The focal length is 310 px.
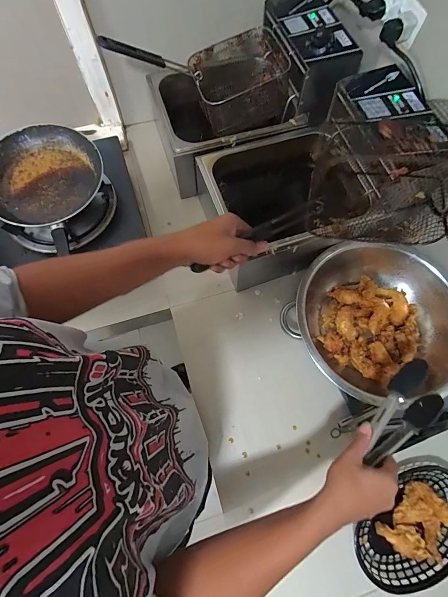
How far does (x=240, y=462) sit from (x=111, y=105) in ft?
2.968

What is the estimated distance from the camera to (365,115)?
2.025 ft

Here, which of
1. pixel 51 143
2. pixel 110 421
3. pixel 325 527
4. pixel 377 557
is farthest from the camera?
pixel 51 143

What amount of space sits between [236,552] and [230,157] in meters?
0.689

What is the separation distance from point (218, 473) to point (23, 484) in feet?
1.627

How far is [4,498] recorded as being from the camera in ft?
0.533

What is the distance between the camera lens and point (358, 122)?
0.633 m

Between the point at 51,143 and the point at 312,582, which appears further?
the point at 51,143

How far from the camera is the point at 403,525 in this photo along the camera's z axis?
0.558 metres

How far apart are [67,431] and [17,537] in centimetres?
6.5

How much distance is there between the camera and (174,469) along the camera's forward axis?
0.384 metres

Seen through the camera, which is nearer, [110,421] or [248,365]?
[110,421]

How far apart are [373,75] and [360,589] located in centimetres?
94.2

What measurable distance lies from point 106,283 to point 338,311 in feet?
1.634

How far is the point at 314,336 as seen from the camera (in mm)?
680

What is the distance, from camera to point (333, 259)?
66.6 cm

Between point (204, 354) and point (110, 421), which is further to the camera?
point (204, 354)

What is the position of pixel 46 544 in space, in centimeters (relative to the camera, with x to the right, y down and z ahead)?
(-9.4, 13.1, 17.1)

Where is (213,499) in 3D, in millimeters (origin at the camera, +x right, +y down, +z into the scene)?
(-26, 480, 762)

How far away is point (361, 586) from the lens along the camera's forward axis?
54.9cm

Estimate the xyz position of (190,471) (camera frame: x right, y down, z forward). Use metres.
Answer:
(-0.046, 0.235, 0.433)

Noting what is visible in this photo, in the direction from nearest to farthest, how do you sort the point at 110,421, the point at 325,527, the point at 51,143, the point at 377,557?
the point at 110,421 → the point at 325,527 → the point at 377,557 → the point at 51,143

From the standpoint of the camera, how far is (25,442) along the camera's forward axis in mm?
184
